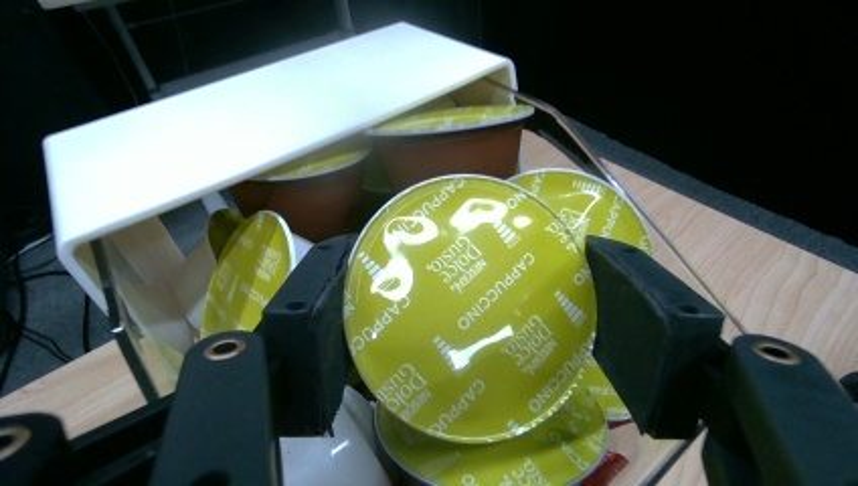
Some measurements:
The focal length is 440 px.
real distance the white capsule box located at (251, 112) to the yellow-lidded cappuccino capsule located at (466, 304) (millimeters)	98
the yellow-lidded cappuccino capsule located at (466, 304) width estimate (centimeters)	4.5
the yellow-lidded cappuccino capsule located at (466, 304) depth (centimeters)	7.6
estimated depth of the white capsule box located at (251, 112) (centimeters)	13.4
